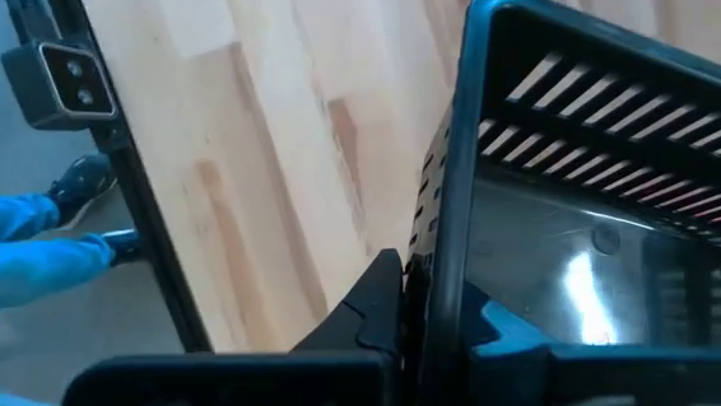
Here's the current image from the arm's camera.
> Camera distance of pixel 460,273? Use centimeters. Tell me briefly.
Seen from the camera, pixel 460,273 lies at a depth of 8 centimeters.
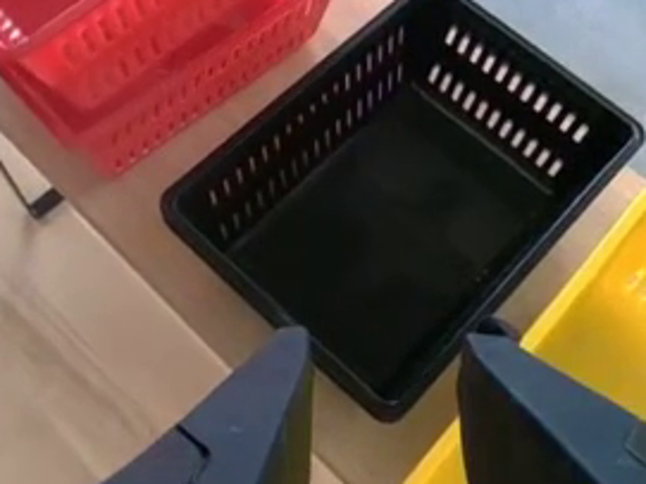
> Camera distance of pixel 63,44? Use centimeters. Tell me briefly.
Seen from the camera, pixel 63,44 lies at a depth of 28 centimeters.
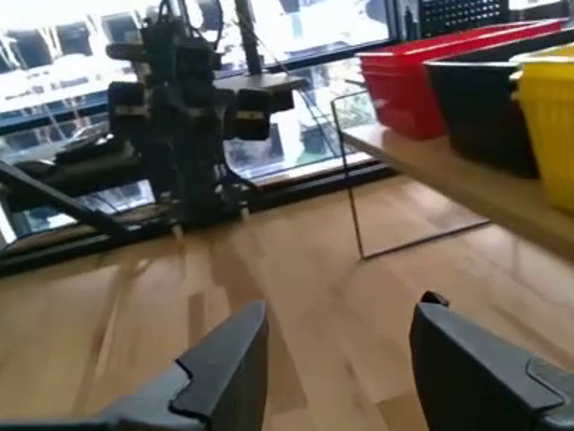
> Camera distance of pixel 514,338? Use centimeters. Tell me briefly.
Seen from the camera, pixel 514,338 lies at a depth of 37 centimeters.
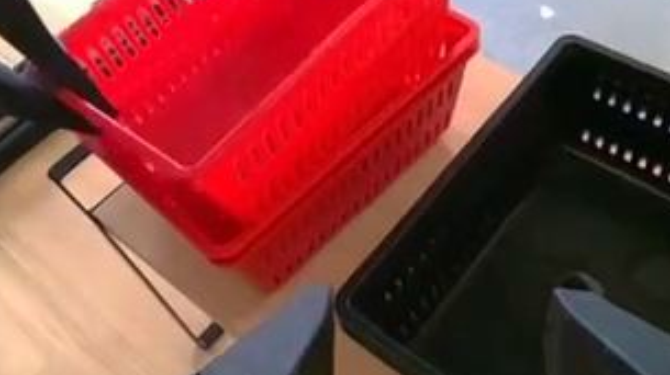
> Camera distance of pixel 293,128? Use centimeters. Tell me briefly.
Seen from the camera, pixel 293,128 lies at a depth of 29 centimeters.
